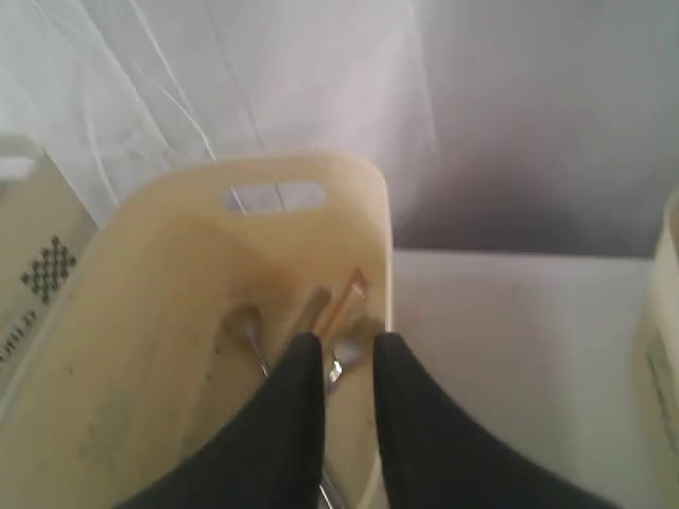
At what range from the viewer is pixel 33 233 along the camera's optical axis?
45.9 cm

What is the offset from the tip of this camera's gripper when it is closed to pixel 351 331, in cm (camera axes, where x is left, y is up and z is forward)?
(-1.0, -5.0, 32.0)

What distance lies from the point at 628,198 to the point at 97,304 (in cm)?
40.6

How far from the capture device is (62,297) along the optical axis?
1.092ft

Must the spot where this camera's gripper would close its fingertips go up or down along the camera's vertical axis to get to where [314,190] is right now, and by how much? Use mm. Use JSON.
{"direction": "up", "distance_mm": 67}

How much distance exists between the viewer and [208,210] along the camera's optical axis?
432 mm

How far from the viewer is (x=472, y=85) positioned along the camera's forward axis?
0.379 meters

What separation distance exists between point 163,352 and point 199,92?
0.760 ft

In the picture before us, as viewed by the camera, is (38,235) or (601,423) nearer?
(601,423)

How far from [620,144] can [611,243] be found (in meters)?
0.118

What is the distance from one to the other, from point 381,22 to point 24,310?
1.235ft

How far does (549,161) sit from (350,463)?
0.271m

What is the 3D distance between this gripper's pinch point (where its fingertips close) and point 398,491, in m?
0.041

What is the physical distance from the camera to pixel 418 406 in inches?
3.37

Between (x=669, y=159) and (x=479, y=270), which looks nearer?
(x=669, y=159)

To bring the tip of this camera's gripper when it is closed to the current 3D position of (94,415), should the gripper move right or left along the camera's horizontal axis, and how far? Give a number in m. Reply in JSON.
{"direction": "left", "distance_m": 0.157}

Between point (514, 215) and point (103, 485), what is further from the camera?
point (514, 215)

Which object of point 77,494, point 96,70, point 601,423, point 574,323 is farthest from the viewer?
point 96,70

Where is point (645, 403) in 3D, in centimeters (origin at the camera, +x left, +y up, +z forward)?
(-20.2, -11.2, 34.6)

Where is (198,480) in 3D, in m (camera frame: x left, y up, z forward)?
(0.017, -0.030, 0.063)

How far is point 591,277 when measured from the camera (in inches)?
17.61

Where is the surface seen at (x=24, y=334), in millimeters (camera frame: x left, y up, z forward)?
(268, -88, 453)

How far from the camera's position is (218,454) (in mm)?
70

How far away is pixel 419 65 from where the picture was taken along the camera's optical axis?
0.381 m

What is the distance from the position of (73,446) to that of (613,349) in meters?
0.375

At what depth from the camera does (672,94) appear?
1.113 ft

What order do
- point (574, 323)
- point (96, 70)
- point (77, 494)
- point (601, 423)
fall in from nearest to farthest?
point (77, 494) < point (601, 423) < point (574, 323) < point (96, 70)
